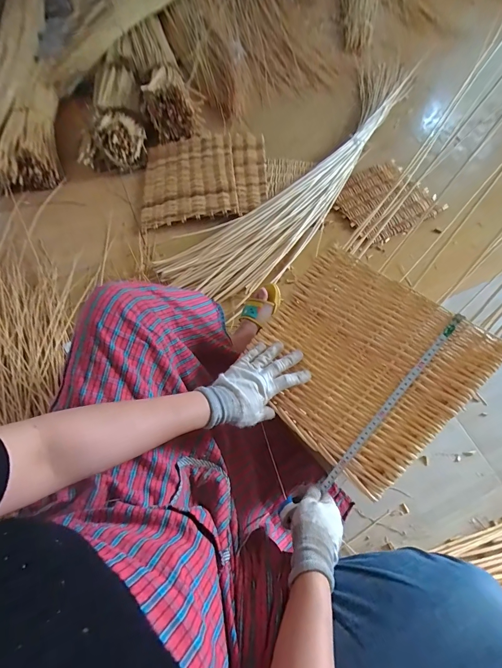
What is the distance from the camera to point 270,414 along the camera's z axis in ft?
1.819

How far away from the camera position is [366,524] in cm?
74.4

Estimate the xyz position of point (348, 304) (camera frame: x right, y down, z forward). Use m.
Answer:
(0.170, -0.052, 0.560)

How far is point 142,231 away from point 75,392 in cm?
82.5

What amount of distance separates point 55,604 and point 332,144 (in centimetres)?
161.3

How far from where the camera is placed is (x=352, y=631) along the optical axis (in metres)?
0.372

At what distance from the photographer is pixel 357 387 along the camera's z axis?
1.765 feet

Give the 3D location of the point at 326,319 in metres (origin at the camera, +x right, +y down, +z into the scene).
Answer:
(0.133, -0.026, 0.570)

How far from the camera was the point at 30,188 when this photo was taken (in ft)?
3.987

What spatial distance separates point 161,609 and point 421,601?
0.301 m

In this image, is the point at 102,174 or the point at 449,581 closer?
the point at 449,581

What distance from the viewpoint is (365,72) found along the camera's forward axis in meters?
1.444

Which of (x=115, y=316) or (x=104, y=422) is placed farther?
(x=115, y=316)

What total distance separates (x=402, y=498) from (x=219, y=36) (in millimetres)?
2185

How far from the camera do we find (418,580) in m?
0.399

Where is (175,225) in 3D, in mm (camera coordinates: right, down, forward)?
(-265, -380, 1127)

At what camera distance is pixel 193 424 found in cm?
44.5

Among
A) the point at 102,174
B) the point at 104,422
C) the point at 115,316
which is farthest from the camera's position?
the point at 102,174

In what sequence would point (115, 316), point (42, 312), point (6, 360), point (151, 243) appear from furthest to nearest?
point (151, 243), point (42, 312), point (6, 360), point (115, 316)

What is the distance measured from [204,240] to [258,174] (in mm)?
376

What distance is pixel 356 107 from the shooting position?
4.479 ft

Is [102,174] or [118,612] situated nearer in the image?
[118,612]

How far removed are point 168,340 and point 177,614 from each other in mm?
362
